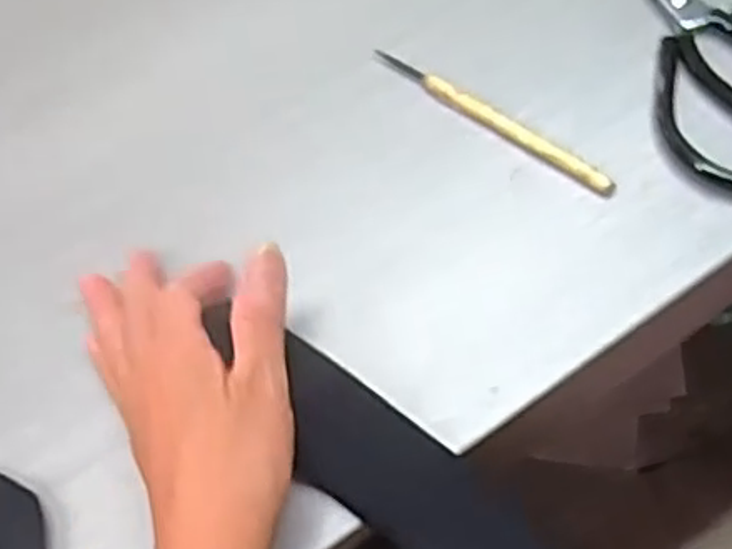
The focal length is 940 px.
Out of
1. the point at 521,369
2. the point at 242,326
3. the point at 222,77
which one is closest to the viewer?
the point at 242,326

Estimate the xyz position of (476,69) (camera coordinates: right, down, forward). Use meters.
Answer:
(0.062, -0.112, 0.509)

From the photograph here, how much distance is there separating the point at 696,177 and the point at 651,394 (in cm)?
49.0

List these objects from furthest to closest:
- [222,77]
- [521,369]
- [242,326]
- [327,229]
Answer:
[222,77] → [327,229] → [521,369] → [242,326]

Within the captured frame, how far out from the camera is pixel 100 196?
501mm

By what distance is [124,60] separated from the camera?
1.807 feet

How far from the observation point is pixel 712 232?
1.458 feet

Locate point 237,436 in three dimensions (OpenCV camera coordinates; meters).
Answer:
(-0.047, 0.062, 0.364)

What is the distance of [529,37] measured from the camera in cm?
51.2

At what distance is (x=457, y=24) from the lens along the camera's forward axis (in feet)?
1.712

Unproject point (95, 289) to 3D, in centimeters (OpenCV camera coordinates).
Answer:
(-12.4, 0.7, 45.4)

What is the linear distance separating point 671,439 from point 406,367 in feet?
2.271

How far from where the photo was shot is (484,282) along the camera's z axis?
45.2 centimetres

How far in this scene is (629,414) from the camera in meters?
0.896

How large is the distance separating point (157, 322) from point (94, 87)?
7.58 inches

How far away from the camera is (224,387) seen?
0.371 m

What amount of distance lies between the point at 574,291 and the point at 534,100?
0.114 metres

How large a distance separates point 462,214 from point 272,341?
133 millimetres

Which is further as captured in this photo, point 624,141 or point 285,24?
point 285,24

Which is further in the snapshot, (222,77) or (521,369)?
(222,77)

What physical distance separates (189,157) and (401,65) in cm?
12.2

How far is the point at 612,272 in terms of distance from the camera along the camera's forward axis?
1.458 feet
